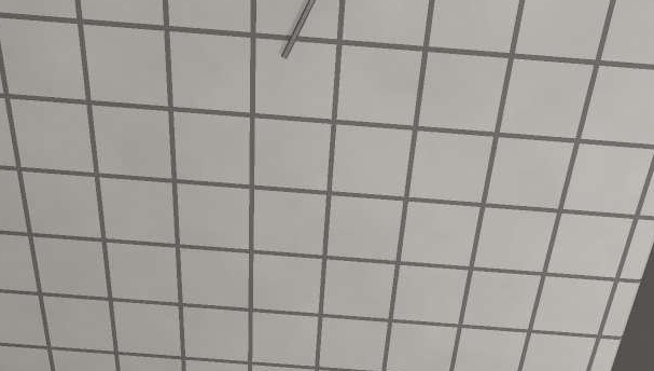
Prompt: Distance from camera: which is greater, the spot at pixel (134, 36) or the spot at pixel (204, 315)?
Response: The spot at pixel (204, 315).

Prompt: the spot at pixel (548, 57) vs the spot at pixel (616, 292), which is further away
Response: The spot at pixel (616, 292).

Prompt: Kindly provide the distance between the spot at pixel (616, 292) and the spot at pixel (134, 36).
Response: 31.4cm.

